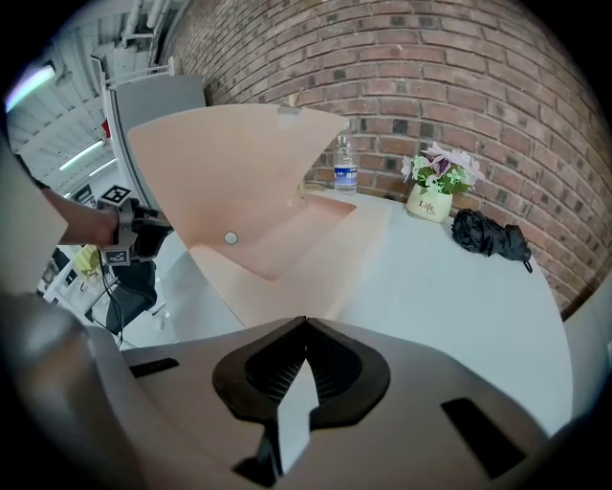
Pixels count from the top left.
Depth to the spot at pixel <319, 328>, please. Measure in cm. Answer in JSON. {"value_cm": 8.6}
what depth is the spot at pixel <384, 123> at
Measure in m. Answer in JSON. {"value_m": 0.319}
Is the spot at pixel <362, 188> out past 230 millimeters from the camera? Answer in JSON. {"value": true}
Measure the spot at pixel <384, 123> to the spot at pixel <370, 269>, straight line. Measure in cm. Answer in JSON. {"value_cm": 43.2}
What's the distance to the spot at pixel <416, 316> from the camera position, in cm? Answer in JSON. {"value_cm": 15.1}
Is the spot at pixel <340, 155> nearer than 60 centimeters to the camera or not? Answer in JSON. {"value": true}
